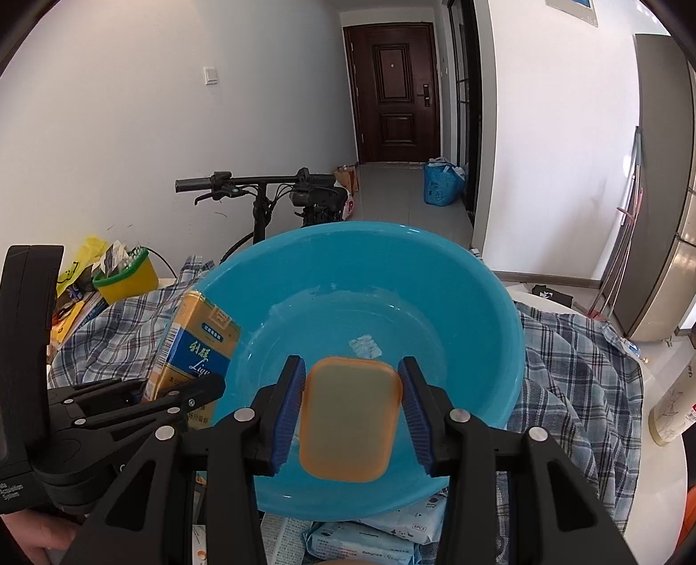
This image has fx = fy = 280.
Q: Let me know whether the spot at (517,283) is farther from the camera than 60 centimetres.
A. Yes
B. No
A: A
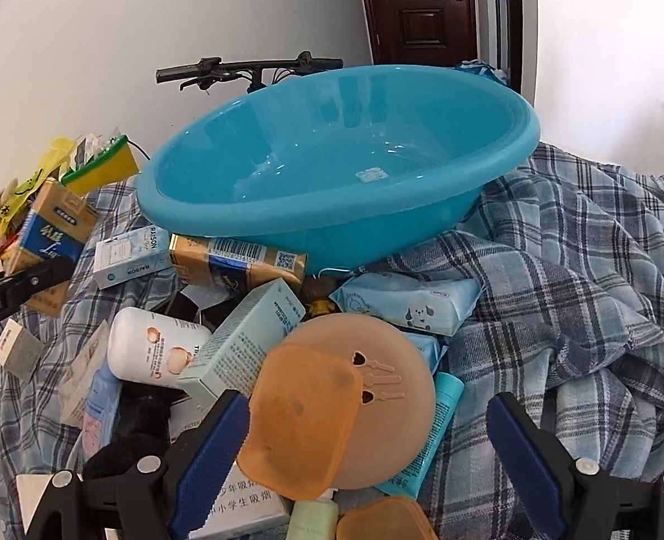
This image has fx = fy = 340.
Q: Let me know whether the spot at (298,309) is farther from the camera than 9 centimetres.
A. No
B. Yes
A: B
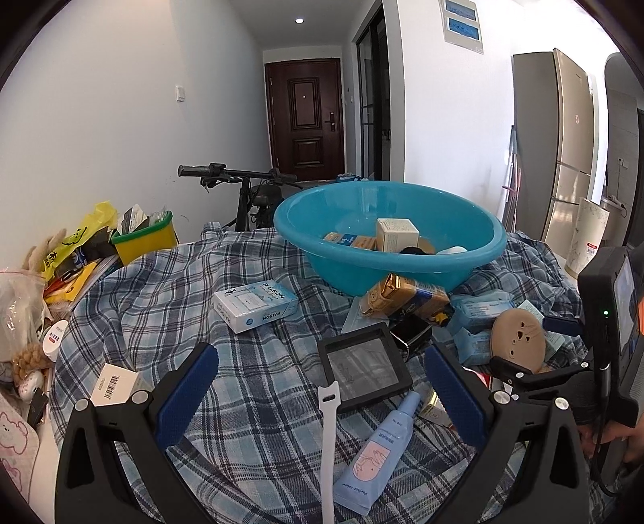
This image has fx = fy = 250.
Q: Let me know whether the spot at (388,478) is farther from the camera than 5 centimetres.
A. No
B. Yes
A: B
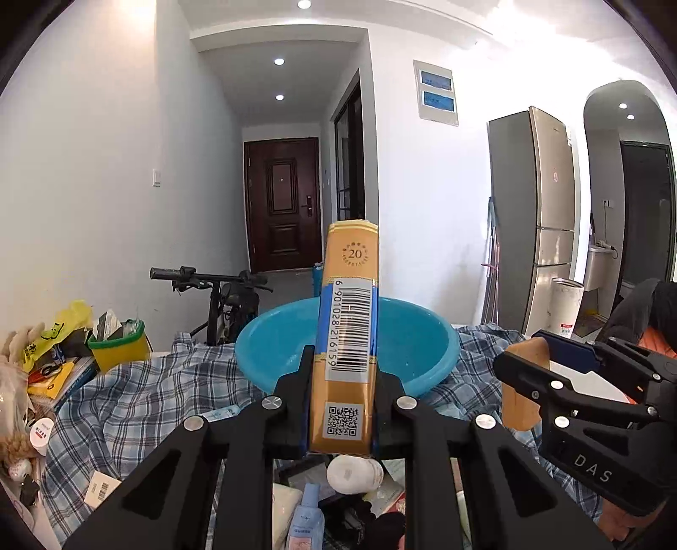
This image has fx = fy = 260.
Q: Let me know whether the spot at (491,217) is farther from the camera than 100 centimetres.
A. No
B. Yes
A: B
